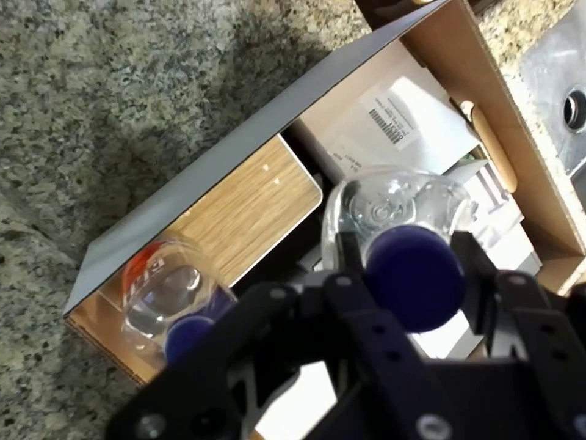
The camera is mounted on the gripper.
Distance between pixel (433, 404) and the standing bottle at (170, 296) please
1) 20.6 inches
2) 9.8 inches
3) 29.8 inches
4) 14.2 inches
2)
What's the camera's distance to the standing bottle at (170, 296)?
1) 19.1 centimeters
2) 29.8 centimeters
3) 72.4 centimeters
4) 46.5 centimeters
2)
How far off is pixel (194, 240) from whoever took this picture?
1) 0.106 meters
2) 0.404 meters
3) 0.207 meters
2)
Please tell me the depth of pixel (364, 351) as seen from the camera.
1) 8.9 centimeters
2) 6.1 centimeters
1)
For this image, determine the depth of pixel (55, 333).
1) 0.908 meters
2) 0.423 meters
2)
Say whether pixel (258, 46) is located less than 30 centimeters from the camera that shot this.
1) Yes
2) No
2)
